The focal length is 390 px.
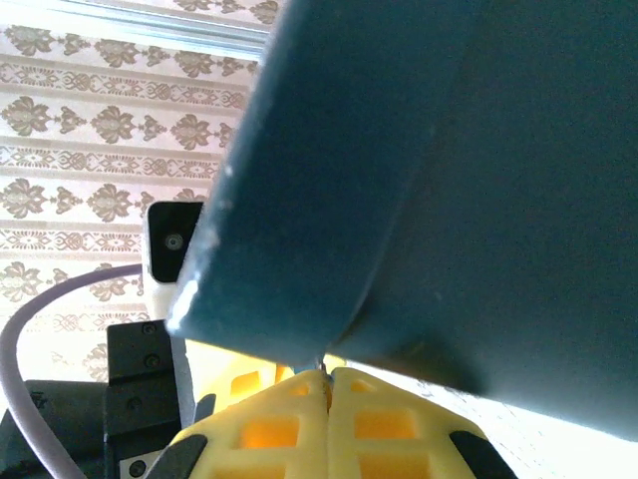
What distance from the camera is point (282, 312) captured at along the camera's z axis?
0.211ft

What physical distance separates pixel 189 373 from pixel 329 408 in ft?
0.219

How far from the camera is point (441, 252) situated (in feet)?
0.208

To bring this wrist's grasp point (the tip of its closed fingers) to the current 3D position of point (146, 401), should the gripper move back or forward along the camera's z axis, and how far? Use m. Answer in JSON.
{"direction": "forward", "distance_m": 0.063}

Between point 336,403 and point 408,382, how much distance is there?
157 millimetres

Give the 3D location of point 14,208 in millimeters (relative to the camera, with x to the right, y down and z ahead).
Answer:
(-523, -53, 654)

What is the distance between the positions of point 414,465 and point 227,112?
0.775 metres

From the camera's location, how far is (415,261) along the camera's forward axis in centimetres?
6.4

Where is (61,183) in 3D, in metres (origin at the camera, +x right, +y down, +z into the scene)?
(-0.456, -0.098, 0.674)

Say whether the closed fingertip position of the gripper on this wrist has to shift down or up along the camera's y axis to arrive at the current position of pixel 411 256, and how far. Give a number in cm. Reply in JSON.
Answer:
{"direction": "up", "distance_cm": 3.3}

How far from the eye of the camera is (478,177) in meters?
0.060

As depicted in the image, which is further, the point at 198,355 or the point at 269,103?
the point at 198,355

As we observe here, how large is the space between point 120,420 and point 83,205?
64.5cm

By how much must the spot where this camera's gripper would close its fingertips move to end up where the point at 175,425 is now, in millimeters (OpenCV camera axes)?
(-61, 40, 64)

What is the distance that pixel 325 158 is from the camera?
0.057 metres

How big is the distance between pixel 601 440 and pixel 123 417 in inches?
6.43

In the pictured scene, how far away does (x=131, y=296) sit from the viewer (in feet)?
2.291

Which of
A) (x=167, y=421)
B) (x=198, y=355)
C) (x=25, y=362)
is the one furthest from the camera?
(x=25, y=362)

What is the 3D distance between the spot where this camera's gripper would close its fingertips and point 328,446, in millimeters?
34

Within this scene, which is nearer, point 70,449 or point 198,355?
point 198,355

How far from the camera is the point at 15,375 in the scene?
0.524ft

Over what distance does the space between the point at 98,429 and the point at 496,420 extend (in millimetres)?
193

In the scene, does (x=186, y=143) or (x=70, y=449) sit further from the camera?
(x=186, y=143)

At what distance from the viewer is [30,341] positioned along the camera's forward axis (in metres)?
0.655

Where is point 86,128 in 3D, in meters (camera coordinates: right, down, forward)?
(-0.421, -0.198, 0.688)

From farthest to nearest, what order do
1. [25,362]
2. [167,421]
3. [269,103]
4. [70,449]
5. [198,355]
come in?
1. [25,362]
2. [70,449]
3. [167,421]
4. [198,355]
5. [269,103]

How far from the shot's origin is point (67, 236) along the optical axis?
674mm
